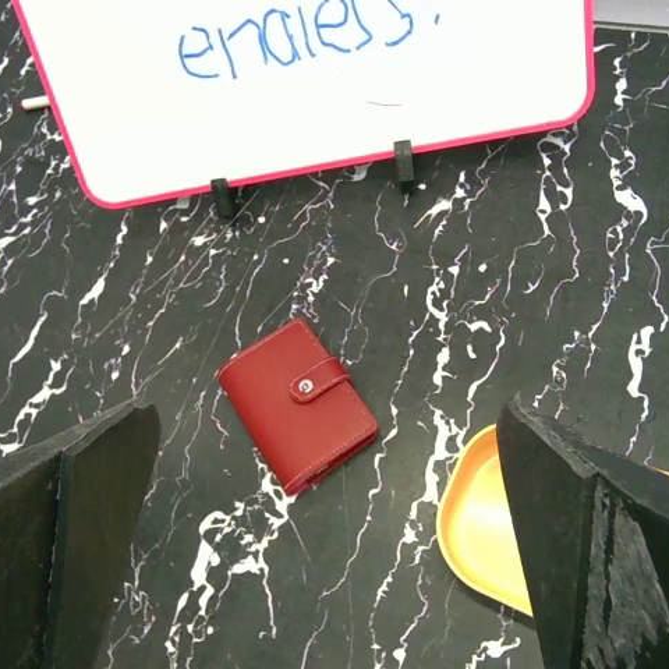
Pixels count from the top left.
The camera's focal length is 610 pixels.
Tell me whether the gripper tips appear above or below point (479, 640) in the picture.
above
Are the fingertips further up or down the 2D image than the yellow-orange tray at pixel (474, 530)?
up
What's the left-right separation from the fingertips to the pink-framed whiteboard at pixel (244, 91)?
7.3 centimetres left
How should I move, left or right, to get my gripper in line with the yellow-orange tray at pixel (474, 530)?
right
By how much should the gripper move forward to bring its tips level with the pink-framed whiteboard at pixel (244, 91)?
36.6 centimetres
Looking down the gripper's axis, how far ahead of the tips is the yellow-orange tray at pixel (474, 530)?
6.8 centimetres
